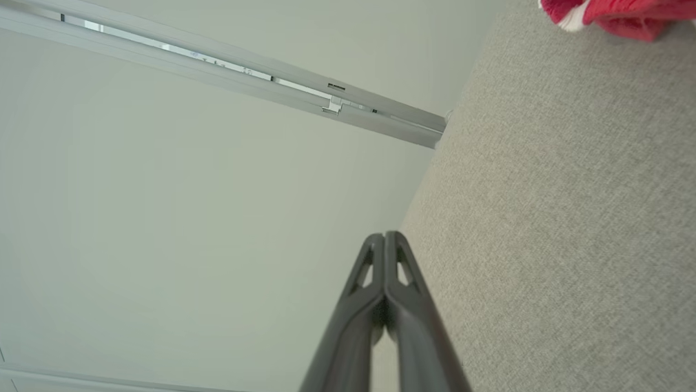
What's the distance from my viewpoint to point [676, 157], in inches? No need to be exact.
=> ~5in
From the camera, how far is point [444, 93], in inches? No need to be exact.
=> ~26in
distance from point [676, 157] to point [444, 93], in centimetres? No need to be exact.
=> ~57cm
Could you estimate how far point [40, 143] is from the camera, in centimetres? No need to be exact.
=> ~62cm
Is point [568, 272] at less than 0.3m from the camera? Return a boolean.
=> true
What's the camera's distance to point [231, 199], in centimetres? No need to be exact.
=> ~71cm
